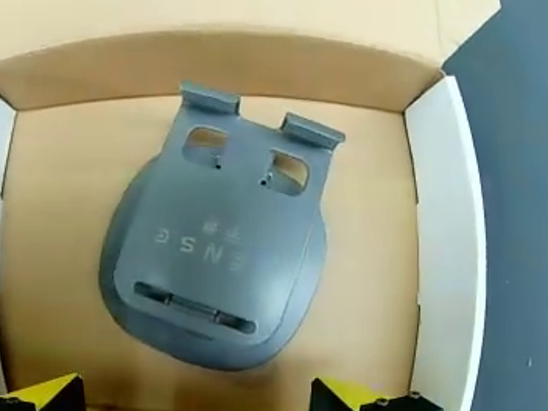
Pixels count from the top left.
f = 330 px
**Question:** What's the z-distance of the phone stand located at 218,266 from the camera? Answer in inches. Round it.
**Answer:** 4 inches

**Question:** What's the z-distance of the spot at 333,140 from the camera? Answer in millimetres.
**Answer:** 109 millimetres

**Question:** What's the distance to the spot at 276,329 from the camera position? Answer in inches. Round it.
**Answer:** 4 inches

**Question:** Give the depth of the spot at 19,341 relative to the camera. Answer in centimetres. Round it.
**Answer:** 10 centimetres

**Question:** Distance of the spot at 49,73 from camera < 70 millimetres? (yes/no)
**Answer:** No

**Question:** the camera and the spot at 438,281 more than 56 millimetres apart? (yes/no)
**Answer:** Yes

